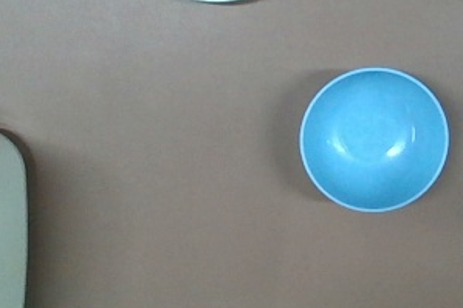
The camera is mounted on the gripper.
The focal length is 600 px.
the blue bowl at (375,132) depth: 602 millimeters
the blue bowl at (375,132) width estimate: 139 millimeters
